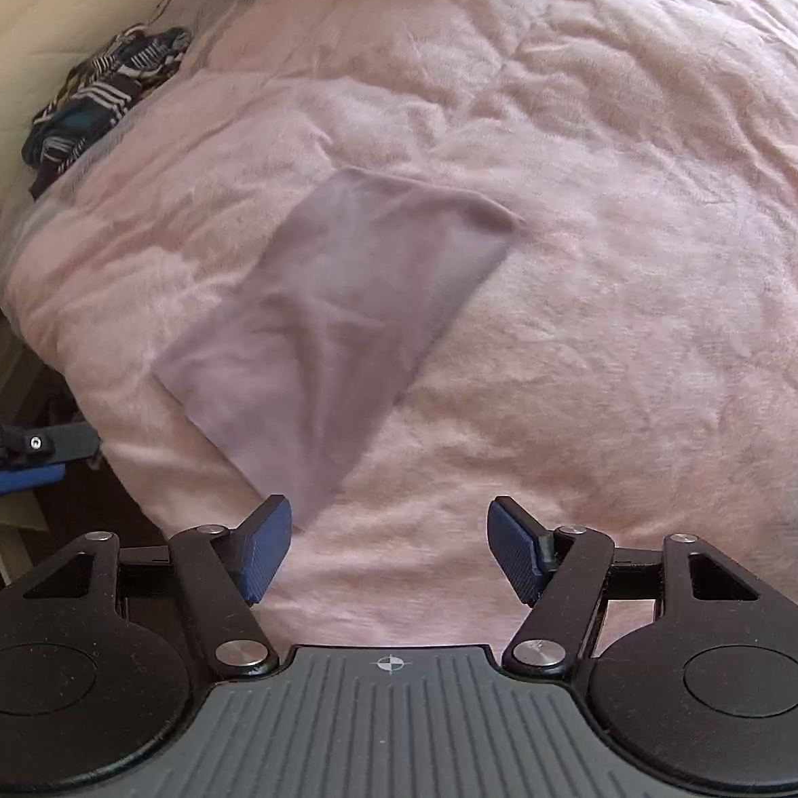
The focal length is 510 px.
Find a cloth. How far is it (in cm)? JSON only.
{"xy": [294, 370], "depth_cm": 34.8}
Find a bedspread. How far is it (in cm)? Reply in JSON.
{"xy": [697, 110], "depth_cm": 32.6}
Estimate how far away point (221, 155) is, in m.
0.476
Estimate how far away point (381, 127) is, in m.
0.433
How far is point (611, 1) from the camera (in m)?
0.391
